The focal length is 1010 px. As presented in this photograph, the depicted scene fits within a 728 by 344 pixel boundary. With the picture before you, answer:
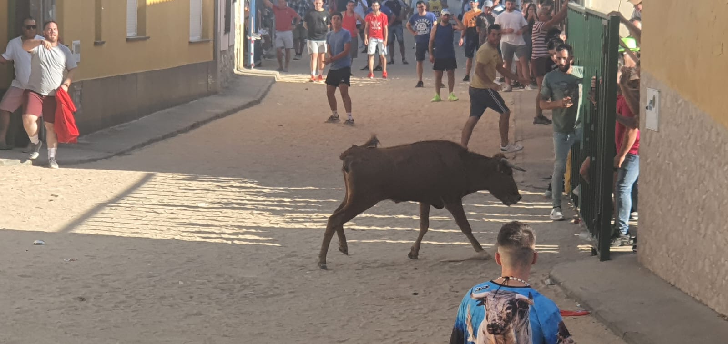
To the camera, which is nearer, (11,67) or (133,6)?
(11,67)

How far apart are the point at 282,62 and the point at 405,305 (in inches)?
837

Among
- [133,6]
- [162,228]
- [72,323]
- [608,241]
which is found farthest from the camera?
[133,6]

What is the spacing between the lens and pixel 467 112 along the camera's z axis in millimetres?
18078

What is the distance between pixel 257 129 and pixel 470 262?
8967mm

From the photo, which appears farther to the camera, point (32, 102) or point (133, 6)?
point (133, 6)

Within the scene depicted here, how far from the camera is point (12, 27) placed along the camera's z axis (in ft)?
42.7

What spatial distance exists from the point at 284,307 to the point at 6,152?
7.29 meters

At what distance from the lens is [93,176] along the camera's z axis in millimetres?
11961

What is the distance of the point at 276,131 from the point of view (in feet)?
54.3

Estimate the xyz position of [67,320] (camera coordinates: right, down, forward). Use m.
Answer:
(-1.91, 0.96, 6.52)

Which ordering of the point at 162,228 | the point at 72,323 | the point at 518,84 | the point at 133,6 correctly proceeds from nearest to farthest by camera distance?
1. the point at 72,323
2. the point at 162,228
3. the point at 133,6
4. the point at 518,84

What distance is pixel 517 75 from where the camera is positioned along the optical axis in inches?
529

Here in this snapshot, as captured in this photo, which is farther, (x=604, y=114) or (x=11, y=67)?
(x=11, y=67)

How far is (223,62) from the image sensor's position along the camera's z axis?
22500 mm

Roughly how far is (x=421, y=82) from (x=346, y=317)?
16.5 metres

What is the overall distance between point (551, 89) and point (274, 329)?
167 inches

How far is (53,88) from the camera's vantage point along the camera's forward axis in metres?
12.3

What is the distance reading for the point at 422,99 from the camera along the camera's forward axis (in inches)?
801

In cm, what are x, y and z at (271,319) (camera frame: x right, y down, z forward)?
(-61, 98, 671)

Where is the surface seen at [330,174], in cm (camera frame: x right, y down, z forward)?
(-42, 3, 1270)

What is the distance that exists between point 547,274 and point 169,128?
9645 millimetres

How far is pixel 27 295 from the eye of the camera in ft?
23.1
